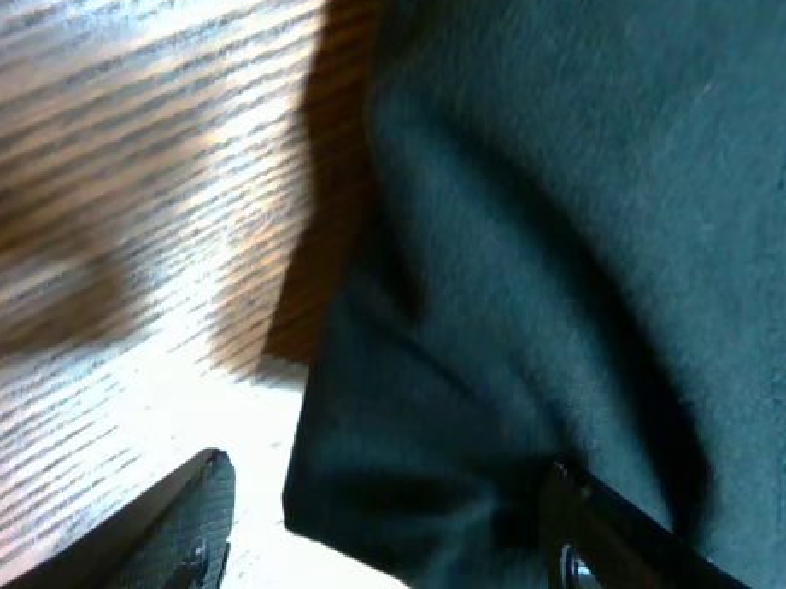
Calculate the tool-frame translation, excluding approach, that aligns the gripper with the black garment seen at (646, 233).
Go 4.0 cm right and 4.2 cm up.
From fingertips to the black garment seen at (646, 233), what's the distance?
About 5.8 cm straight-line.
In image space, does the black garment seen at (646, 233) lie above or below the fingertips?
In the image, the black garment seen at (646, 233) is above the fingertips.
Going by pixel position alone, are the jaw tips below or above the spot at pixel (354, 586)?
In the image, the jaw tips are above the spot at pixel (354, 586).
